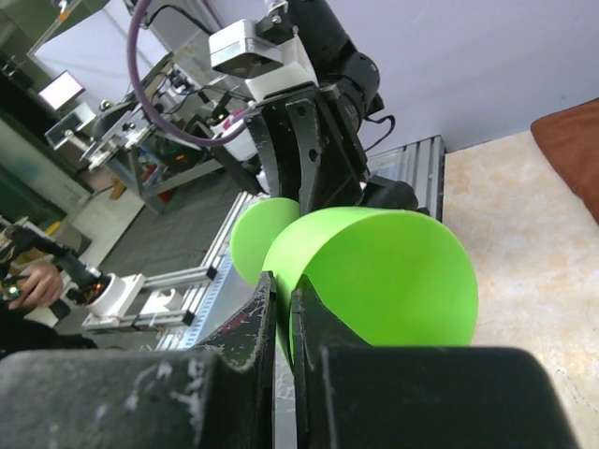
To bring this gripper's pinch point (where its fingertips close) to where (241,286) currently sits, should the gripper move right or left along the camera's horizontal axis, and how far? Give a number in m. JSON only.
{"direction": "left", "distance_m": 0.118}

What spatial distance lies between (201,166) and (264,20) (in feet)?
10.52

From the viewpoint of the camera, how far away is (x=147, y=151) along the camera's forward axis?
3.71 m

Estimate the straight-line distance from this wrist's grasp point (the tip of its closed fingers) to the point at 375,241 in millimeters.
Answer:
48

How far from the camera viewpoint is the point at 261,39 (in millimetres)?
246

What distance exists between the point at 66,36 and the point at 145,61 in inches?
29.42

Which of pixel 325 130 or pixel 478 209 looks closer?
pixel 325 130

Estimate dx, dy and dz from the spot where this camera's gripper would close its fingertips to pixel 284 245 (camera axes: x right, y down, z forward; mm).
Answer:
(-2, -12, 9)

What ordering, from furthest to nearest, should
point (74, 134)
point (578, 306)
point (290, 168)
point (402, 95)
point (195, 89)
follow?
point (74, 134) → point (195, 89) → point (402, 95) → point (578, 306) → point (290, 168)

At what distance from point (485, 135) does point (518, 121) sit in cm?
6.1

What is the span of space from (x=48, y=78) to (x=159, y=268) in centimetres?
281.2

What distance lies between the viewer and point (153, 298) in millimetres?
917

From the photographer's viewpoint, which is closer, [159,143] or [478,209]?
[478,209]

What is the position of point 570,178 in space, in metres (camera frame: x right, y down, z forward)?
(0.372, -0.068, 0.498)

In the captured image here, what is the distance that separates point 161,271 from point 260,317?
2983 mm

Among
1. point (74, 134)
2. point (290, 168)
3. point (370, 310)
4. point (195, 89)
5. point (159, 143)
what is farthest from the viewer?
point (159, 143)

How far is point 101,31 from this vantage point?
342.0cm

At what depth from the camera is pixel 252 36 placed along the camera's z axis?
242 mm

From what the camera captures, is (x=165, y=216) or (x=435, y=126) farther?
(x=165, y=216)

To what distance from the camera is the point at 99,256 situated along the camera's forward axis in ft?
13.04

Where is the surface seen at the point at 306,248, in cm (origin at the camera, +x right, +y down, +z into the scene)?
(0.3, 0.8, 13.6)

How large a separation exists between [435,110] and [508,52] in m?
0.15

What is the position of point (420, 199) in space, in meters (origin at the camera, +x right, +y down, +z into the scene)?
(0.216, -0.050, 0.653)

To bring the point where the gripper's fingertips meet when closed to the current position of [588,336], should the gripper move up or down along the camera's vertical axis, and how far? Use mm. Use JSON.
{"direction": "down", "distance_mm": 92}

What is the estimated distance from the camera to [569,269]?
430 mm

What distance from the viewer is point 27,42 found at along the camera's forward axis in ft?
12.12

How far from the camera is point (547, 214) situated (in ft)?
1.62
